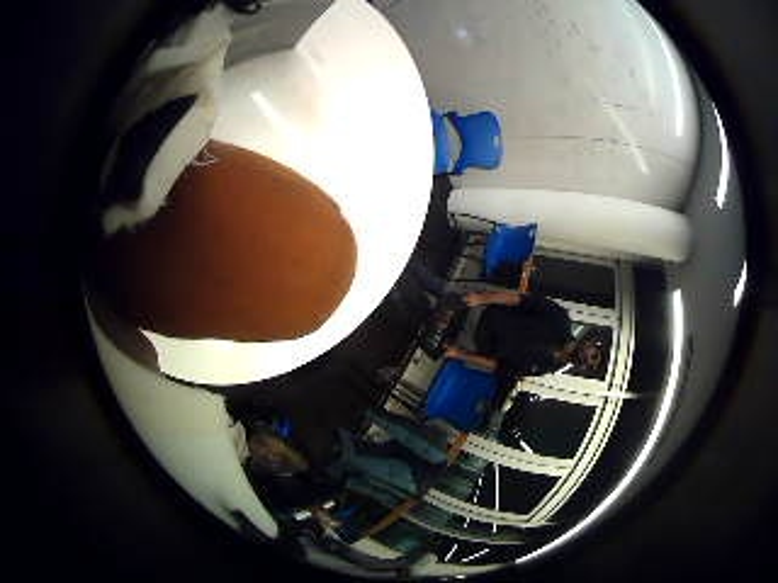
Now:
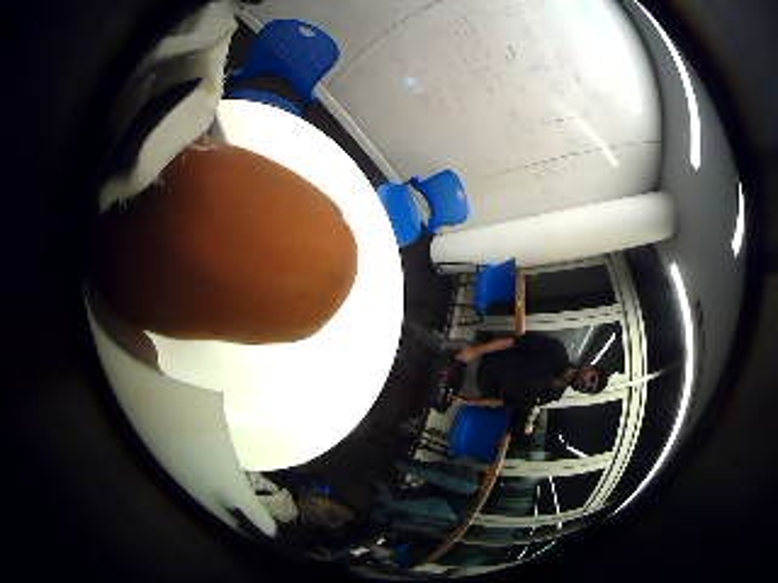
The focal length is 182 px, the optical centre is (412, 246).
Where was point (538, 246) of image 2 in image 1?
[558, 219]
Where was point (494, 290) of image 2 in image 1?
[510, 247]
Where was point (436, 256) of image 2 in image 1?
[453, 205]
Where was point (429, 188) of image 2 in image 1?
[466, 124]
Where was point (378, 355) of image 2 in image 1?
[387, 254]
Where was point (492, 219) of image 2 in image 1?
[517, 181]
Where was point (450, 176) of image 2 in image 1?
[490, 118]
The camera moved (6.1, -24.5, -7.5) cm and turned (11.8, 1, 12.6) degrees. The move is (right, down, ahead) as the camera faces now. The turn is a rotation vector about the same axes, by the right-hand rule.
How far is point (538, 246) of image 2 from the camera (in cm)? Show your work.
In image 1: (558, 219)
Lens distortion: too large to triangulate
Depth: about 154.1 cm
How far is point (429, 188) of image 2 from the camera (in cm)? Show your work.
In image 1: (466, 124)
Lens distortion: too large to triangulate
Depth: about 141.2 cm
